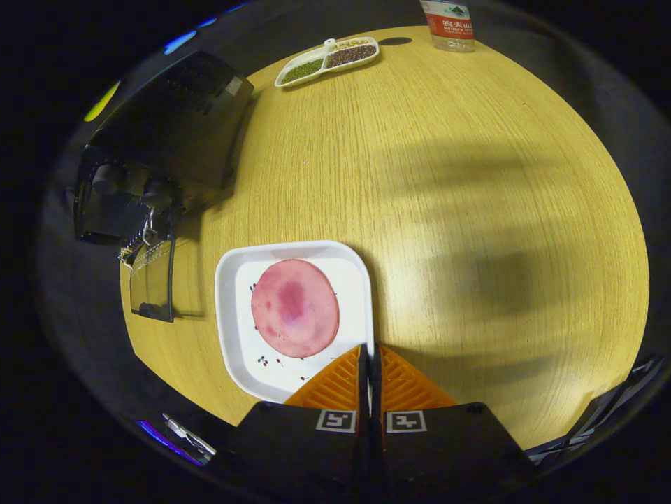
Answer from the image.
the white square plate at (x=237, y=315) to point (x=523, y=278) dist	22.7 centimeters.
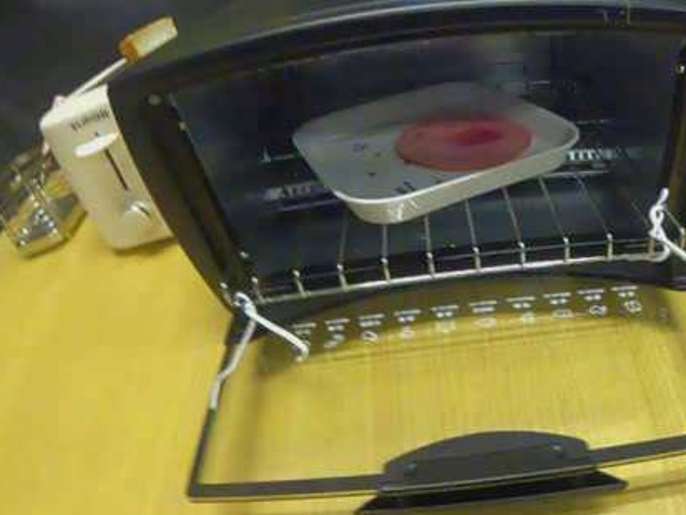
the black door handle at (x=489, y=470) to point (x=436, y=434) dist	5.7 centimeters.
